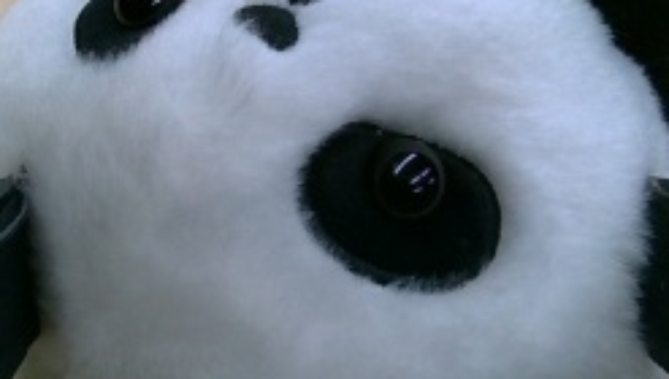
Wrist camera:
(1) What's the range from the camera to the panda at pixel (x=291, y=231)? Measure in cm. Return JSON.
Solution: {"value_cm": 7.6}
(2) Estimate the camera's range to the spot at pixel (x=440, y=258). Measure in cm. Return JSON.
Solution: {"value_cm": 7.9}
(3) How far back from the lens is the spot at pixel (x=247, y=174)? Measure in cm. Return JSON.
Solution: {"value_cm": 7.6}
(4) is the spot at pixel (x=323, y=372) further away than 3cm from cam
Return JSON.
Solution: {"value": true}
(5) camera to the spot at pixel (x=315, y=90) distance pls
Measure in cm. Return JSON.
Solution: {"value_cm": 7.9}
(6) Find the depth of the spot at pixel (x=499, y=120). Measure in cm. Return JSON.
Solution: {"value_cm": 7.7}
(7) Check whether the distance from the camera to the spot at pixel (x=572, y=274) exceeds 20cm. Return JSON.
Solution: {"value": false}
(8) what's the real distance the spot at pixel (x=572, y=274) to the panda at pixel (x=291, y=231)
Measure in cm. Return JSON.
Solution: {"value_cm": 3.7}
